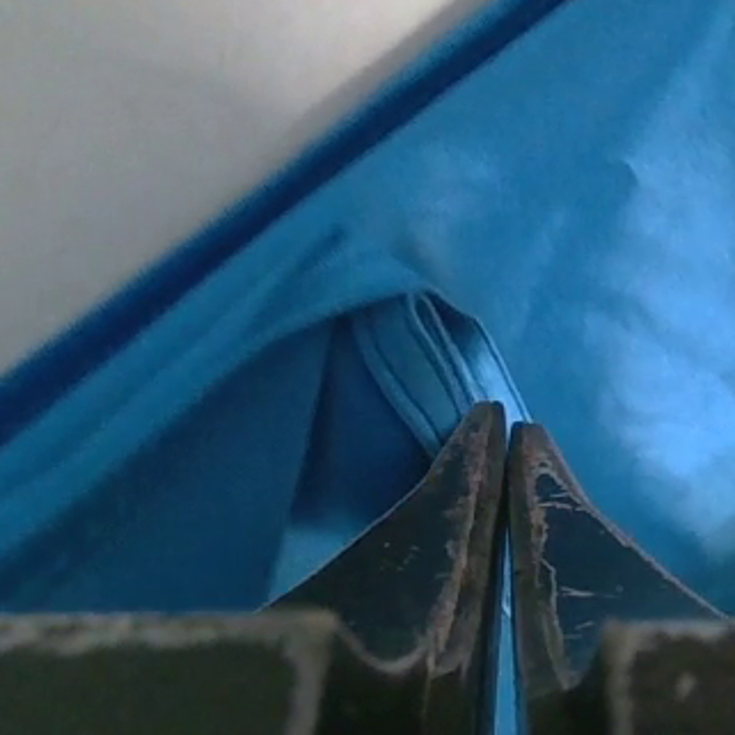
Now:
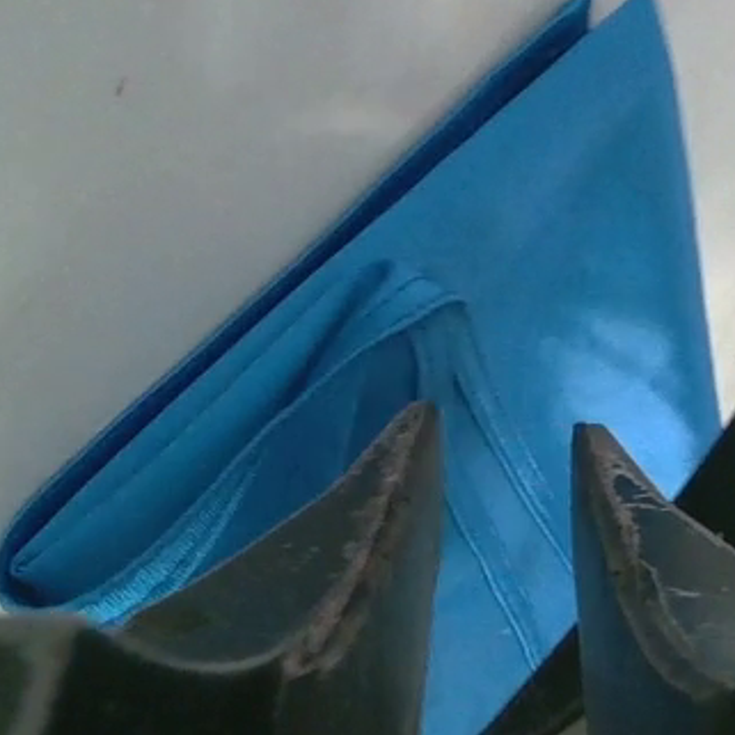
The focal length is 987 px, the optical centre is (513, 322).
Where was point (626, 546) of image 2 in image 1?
on the gripper
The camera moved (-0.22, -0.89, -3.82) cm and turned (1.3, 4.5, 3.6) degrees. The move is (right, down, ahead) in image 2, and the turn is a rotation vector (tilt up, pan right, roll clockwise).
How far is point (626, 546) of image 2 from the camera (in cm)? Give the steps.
In image 1: it moves with the camera, so can't triangulate
Depth ≈ 9.3 cm
